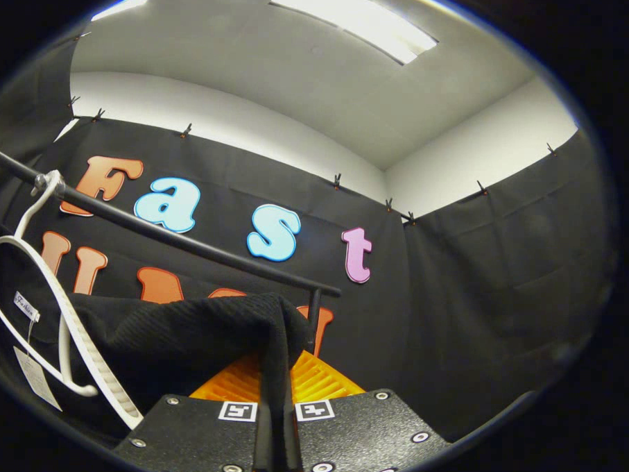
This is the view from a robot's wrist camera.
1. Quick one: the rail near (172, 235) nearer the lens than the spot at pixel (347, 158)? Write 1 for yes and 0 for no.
1
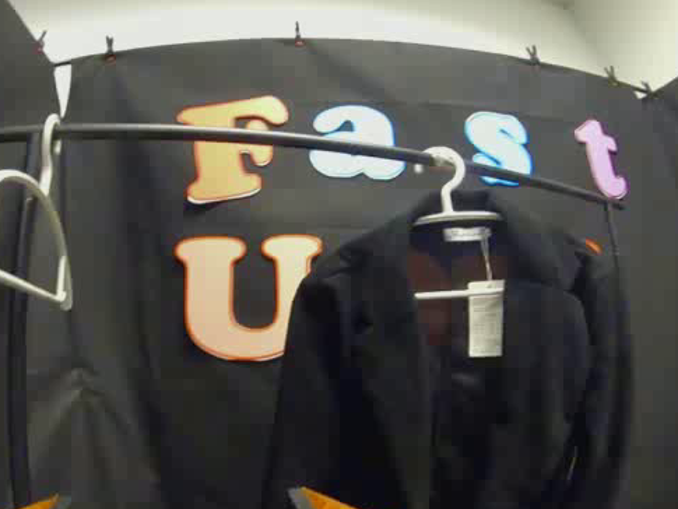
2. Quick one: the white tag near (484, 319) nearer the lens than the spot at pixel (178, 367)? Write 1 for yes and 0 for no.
1
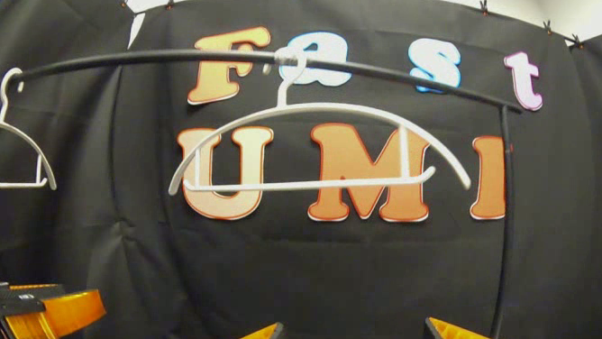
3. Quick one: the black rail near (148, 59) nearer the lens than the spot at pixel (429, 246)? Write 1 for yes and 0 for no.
1
